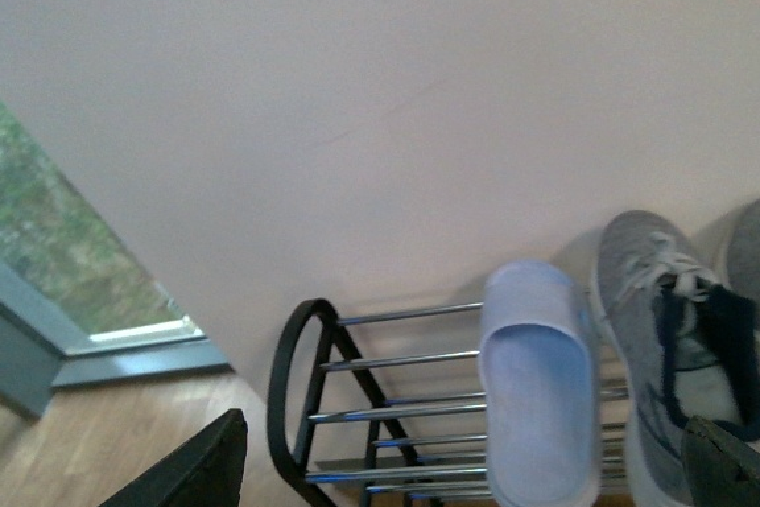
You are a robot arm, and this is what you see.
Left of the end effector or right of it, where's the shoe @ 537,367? right
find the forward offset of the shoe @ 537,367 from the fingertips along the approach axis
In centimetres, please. 26.1 cm
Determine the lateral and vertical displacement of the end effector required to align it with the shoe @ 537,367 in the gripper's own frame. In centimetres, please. 8.2 cm right, 17.7 cm down
